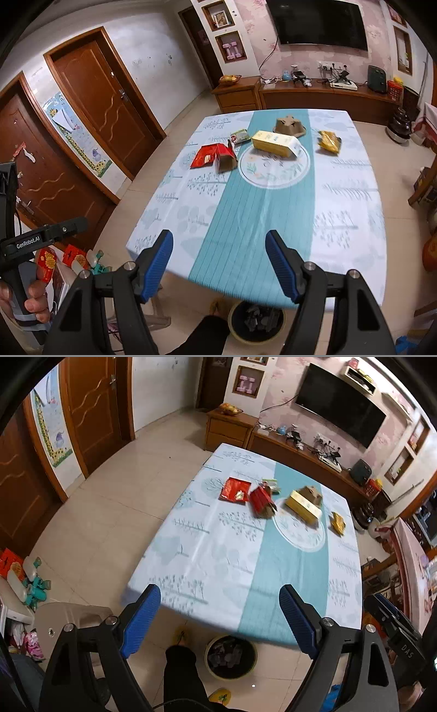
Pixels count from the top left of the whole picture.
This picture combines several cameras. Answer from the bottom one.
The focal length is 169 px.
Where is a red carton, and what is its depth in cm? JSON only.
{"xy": [260, 500], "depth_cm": 43.6}
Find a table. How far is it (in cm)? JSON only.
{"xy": [218, 553], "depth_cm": 37.9}
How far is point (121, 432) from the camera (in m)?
1.61
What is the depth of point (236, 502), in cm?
46.8
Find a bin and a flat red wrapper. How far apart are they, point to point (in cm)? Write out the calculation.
Bin: at (230, 657), depth ≈ 73.4 cm
Flat red wrapper: at (235, 490), depth ≈ 48.1 cm
Difference in the image plane ≈ 76.0 cm
Depth difference = 73.4 - 48.1 = 25.3 cm
Total distance = √(difference in the image plane² + depth difference²) = √(76.0² + 25.3²) = 80.1 cm
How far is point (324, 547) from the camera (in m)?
0.44
